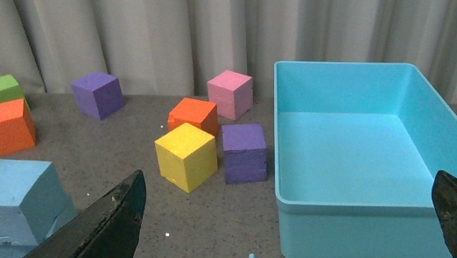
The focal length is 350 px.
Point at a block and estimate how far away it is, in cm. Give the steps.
Position in the image: (187, 159)
Edge pixels: (169, 132), (206, 179)
Span in the image = √((206 − 169)² + (179 − 132)²) = 60 px
Actual span ≈ 8.3 cm
Depth = focal length × actual span ÷ span in the image = 350 × 8.3 ÷ 60 = 48.4 cm
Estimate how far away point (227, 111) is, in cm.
63.3
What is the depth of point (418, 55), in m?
0.68
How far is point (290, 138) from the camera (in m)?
0.58
